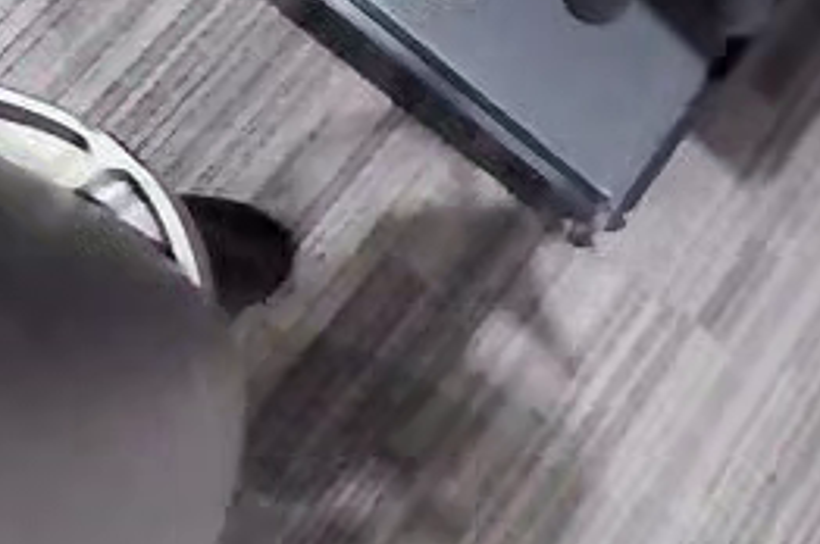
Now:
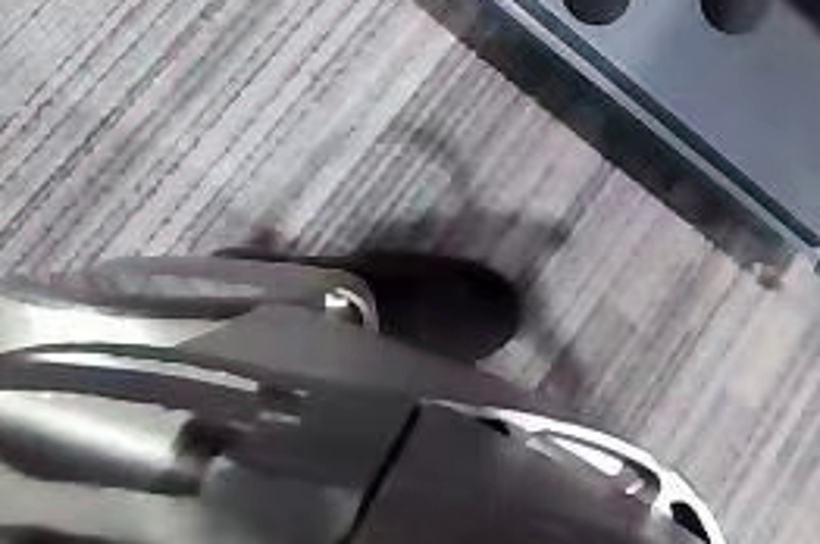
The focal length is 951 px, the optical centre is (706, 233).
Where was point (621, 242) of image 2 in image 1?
[410, 194]
